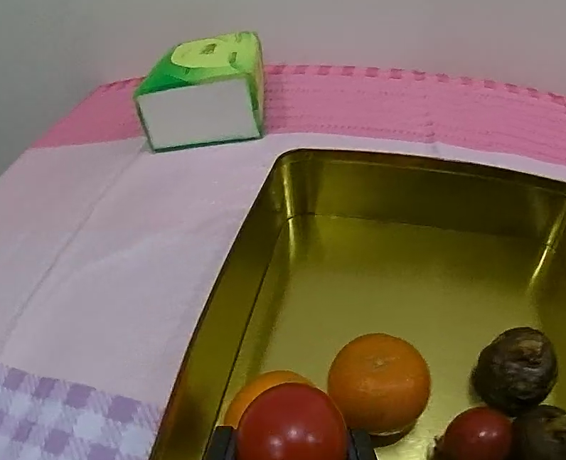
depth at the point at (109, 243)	28.0 cm
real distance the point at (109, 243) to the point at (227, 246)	8.4 cm
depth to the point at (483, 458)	13.2 cm
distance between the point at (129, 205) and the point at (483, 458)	27.8 cm
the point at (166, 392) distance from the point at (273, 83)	35.4 cm
